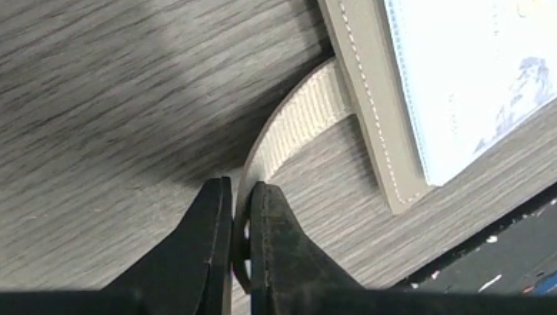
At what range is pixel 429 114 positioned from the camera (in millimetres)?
159

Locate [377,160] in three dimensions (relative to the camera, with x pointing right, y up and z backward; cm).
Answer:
(2.6, -0.1, -16.4)

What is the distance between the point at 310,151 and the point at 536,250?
0.150 m

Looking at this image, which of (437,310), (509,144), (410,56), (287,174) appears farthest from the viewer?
(509,144)

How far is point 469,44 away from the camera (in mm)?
153

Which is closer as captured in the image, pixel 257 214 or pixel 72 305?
pixel 72 305

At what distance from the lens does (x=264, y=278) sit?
88 millimetres

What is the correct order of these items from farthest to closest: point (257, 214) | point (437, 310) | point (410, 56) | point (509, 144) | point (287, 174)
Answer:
point (509, 144) > point (287, 174) > point (410, 56) > point (257, 214) > point (437, 310)

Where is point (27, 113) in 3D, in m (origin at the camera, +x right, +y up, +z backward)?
(-0.049, 0.009, -0.118)

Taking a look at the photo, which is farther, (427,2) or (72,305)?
(427,2)

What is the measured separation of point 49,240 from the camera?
139 mm

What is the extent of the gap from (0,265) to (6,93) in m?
0.044

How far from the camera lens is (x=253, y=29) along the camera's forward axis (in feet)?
0.437

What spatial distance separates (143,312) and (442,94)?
0.426 ft

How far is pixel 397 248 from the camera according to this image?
0.215 m

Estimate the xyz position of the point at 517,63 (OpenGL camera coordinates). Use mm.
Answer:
(64, 26, -167)

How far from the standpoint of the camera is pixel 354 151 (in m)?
0.174

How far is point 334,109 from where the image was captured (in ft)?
0.508

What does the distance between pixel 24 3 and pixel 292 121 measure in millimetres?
68

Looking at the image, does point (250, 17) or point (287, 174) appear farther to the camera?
point (287, 174)

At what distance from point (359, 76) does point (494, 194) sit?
0.106 m

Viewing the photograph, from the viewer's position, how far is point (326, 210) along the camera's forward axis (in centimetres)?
18.3
